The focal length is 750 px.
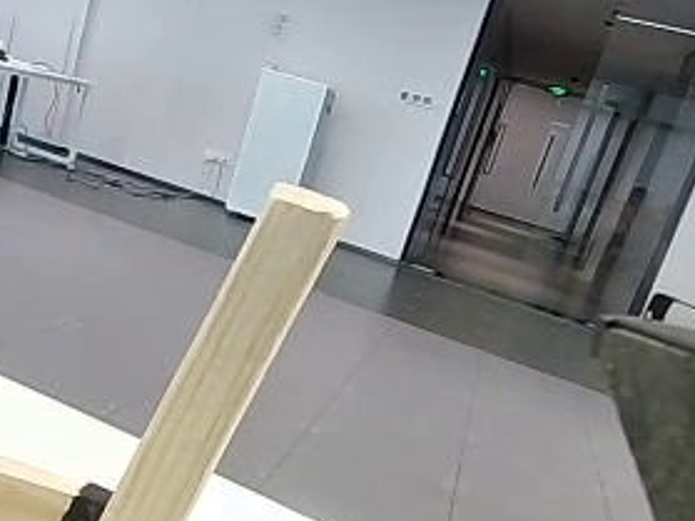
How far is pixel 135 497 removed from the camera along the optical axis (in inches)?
6.93

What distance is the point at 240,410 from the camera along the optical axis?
6.91 inches

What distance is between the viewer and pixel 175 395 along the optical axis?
17.5cm

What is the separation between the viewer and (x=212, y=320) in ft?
0.569

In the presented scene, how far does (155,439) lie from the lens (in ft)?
0.575

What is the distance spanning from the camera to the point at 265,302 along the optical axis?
17.2 centimetres

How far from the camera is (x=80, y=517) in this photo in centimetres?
18.9
